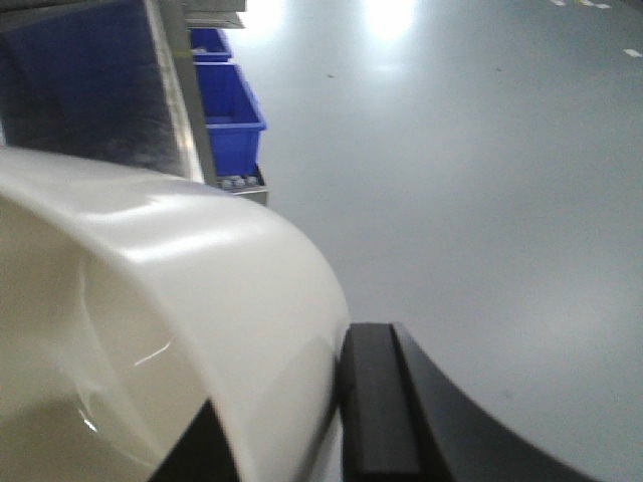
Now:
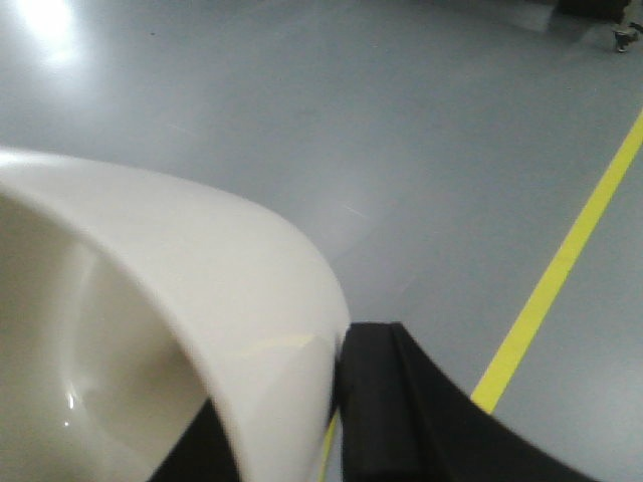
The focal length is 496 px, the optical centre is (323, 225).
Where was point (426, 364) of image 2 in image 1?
on the gripper
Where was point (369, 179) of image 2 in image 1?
[515, 201]
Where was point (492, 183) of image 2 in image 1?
out of view
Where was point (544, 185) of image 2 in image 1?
out of view
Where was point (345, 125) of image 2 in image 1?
[500, 139]
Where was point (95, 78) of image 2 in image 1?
[266, 54]
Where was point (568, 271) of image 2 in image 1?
out of view
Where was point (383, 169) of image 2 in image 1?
[533, 193]
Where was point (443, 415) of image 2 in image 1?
on the gripper
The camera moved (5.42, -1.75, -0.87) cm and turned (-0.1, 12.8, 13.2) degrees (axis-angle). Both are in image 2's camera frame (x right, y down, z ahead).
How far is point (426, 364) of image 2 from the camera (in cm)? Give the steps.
Match in image 1: it moves with the camera, so can't triangulate
Depth by eye ≈ 10.1 cm
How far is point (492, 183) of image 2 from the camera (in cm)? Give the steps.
Match in image 1: out of view, so can't triangulate
Depth by eye ≈ 161.8 cm
